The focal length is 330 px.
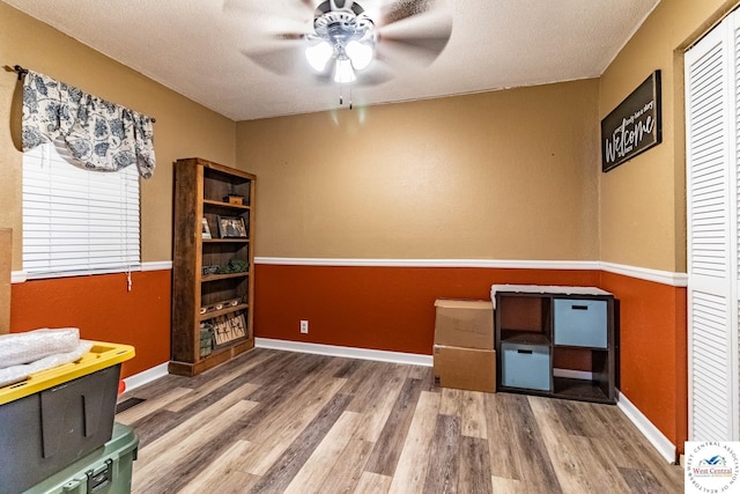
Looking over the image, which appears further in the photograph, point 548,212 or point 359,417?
point 548,212

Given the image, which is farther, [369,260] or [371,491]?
[369,260]

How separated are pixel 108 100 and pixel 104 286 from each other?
1.33 m

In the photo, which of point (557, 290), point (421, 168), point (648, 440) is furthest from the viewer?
point (421, 168)

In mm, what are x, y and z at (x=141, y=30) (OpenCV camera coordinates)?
(-1445, -1368, 2094)

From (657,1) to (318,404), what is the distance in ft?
10.3

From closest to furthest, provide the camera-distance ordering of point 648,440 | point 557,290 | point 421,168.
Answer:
point 648,440 → point 557,290 → point 421,168

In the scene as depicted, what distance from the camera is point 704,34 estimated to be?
5.04ft

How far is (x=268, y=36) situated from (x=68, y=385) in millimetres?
2133

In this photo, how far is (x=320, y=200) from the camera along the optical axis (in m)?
3.36

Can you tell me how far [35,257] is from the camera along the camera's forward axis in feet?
6.47

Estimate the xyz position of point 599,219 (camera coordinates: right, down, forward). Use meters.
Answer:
(1.86, -0.22, 2.68)

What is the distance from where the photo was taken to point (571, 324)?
7.76 ft

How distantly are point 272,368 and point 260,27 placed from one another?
2605mm

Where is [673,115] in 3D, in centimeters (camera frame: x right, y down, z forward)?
(154, -67, 168)

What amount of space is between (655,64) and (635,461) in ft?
7.00

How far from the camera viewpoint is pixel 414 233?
308 centimetres

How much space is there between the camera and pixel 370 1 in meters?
1.81

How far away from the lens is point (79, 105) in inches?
84.0

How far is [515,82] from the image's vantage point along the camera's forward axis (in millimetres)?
2746

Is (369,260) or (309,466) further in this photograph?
(369,260)

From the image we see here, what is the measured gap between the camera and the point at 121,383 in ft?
4.41

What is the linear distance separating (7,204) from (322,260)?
7.16ft
